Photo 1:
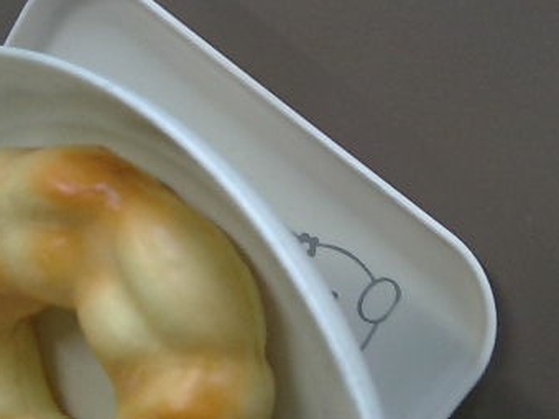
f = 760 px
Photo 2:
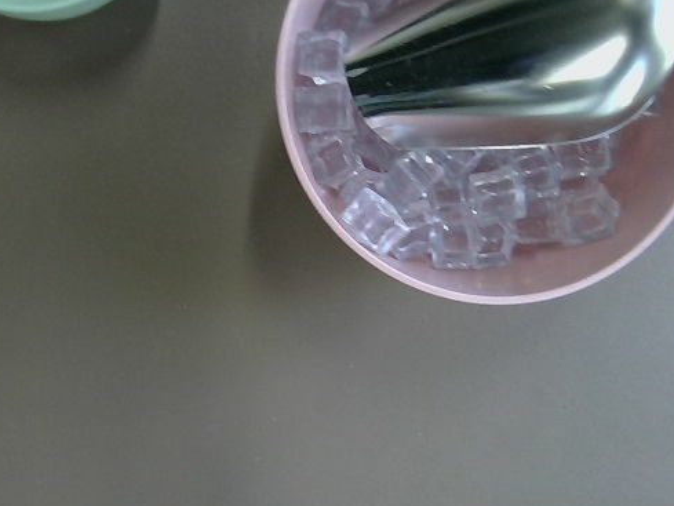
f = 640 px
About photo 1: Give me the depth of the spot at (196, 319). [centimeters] 16.4 cm.
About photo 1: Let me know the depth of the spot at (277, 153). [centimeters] 29.2 cm.
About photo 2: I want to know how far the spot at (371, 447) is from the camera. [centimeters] 37.8 cm.
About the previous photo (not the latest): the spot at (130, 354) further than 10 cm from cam Yes.
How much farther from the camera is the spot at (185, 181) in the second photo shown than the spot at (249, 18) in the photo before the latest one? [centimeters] 8.2 cm.
